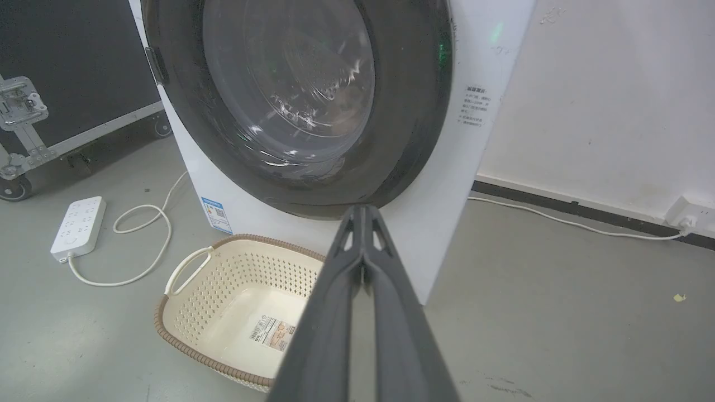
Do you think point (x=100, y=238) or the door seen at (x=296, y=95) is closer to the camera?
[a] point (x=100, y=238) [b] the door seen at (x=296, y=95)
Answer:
b
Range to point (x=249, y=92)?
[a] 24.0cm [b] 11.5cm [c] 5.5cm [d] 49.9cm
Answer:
d
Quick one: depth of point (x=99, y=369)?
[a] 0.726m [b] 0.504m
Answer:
b
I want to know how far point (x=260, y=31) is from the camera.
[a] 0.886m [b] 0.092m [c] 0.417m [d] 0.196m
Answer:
c
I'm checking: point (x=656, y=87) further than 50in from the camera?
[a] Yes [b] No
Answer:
b
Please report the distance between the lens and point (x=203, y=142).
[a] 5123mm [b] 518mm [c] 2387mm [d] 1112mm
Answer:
b
